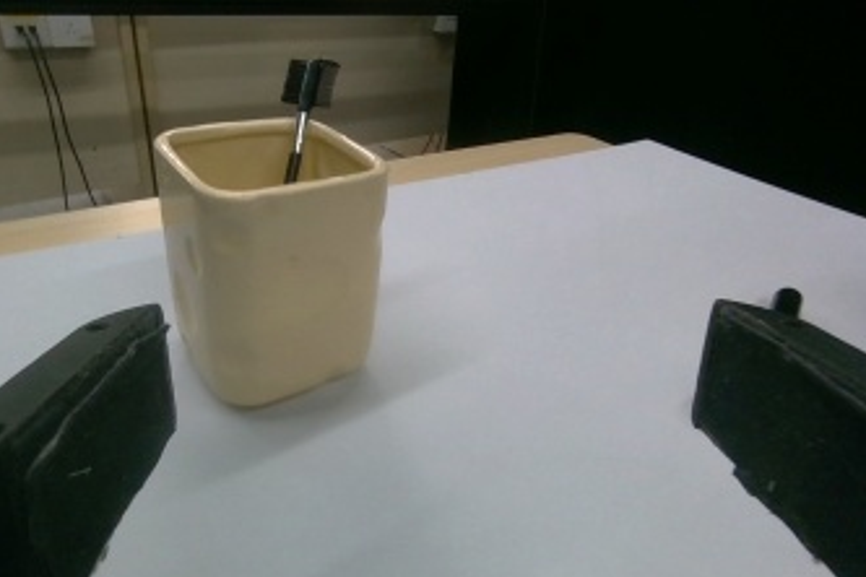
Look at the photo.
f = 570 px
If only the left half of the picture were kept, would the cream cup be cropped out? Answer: no
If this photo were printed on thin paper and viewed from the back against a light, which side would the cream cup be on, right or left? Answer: right
